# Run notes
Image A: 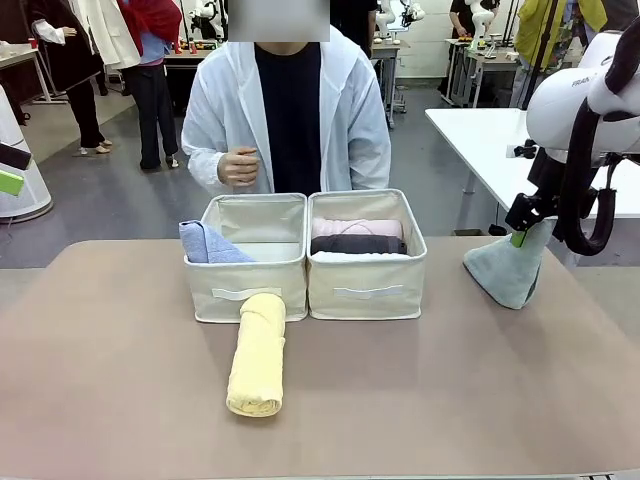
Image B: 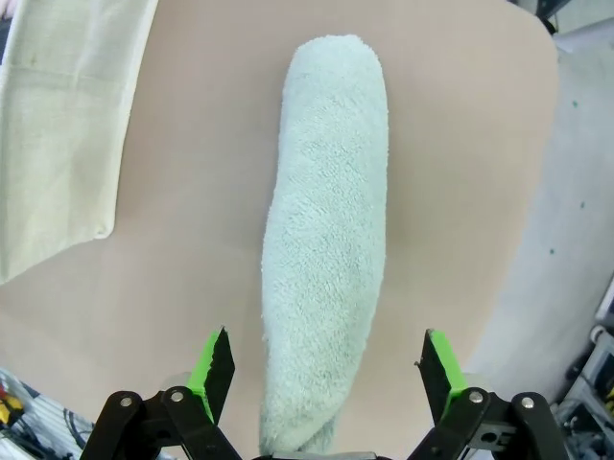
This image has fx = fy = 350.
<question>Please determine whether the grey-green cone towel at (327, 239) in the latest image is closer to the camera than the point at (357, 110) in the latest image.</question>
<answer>Yep</answer>
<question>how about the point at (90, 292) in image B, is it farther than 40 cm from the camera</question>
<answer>Nope</answer>
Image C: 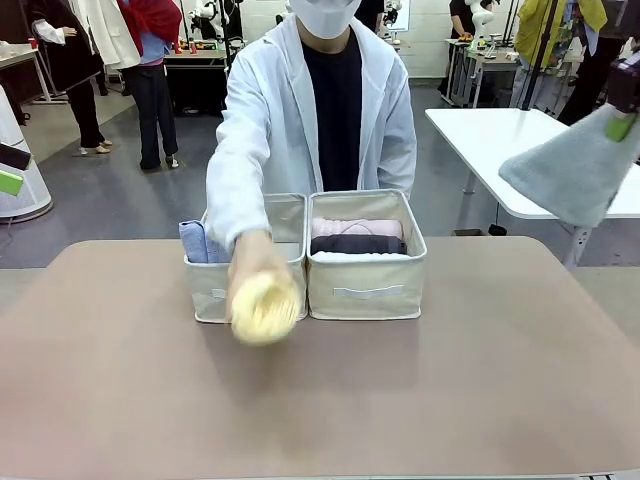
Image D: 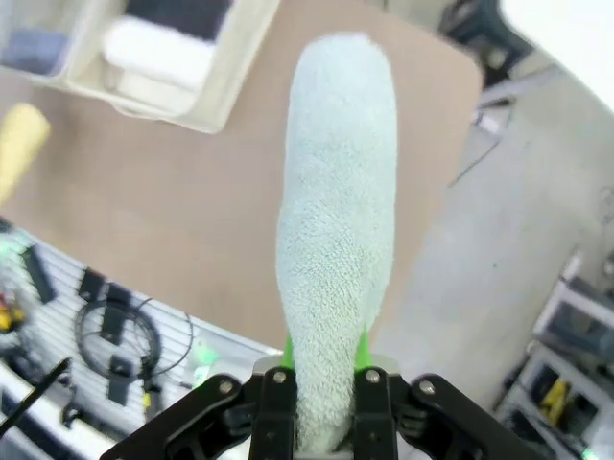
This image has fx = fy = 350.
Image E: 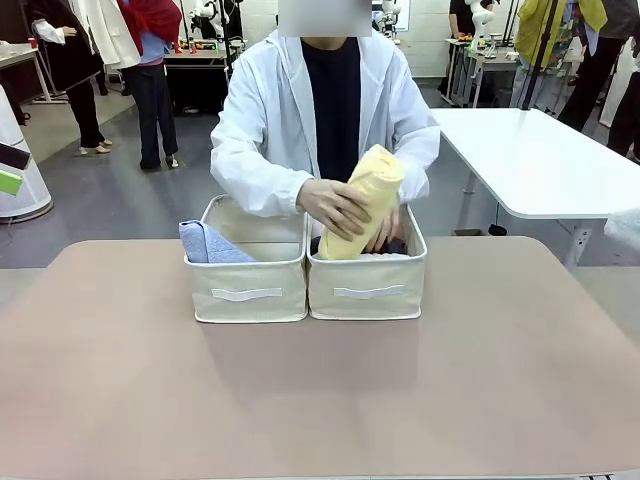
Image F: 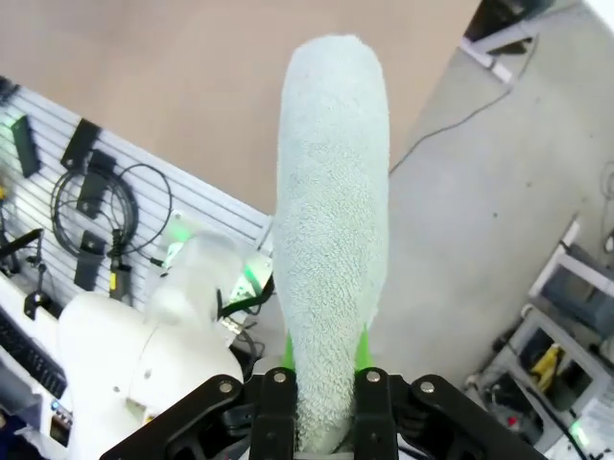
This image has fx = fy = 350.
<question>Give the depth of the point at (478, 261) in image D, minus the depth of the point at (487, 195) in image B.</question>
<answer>123.7 cm</answer>
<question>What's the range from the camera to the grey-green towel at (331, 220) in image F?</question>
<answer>Around 12.5 cm</answer>
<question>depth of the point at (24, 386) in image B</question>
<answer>Around 56.3 cm</answer>
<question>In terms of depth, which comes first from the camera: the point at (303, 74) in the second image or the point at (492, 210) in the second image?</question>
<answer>The point at (303, 74) in the second image</answer>
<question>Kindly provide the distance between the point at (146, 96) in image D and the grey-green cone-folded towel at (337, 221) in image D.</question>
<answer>Around 50.5 cm</answer>
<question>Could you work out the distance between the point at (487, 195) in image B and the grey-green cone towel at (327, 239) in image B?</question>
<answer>Around 19.2 cm</answer>
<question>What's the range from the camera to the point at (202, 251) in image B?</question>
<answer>Around 29.4 cm</answer>
